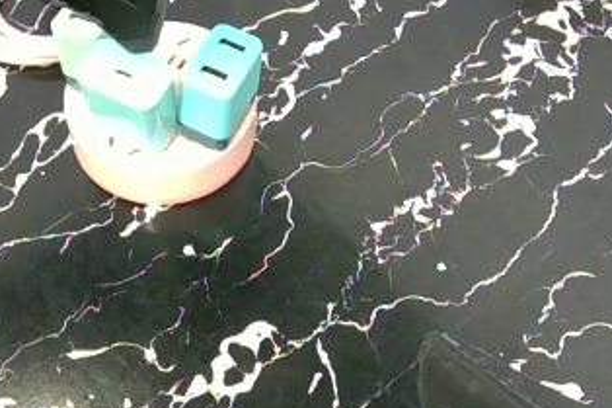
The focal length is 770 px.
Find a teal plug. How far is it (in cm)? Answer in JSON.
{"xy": [223, 75], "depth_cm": 34.5}
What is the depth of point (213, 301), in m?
0.374
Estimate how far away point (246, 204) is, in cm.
39.9
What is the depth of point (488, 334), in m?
0.364
